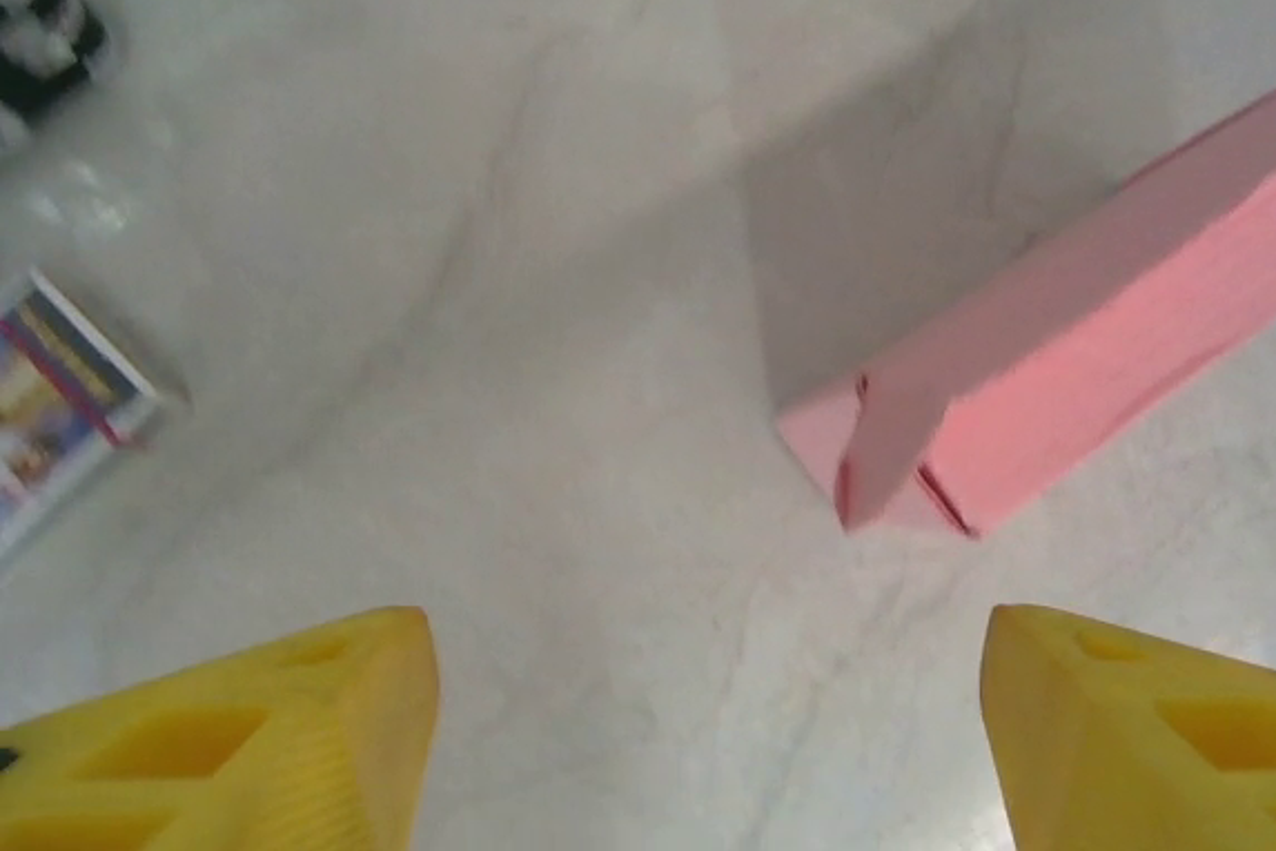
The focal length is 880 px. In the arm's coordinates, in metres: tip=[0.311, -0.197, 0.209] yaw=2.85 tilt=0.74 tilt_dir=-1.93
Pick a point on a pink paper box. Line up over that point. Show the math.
Pink paper box: at (976, 386)
Spot straight below the gripper: (665, 603)
Error right in the image ≈ 0.052 m
Error up in the image ≈ 0.041 m
Image right, in the arm's axes = (cos(yaw), sin(yaw)) = (cos(2.85), sin(2.85)) = (-0.958, 0.287)
Image up, in the arm's axes = (-sin(yaw), cos(yaw)) = (-0.287, -0.958)
Move = error right × image right + error up × image up = 0.052 × (-0.958, 0.287) + 0.041 × (-0.287, -0.958) = (-0.062, -0.024) m
Target = tip + move = (0.311, -0.197) + (-0.062, -0.024) = (0.249, -0.221) m
Length of the move = √((-0.062)² + (-0.024)²) = 0.066 m
Lined up before the move (within 0.02 m)? 0.066 ≥ 0.02, so no
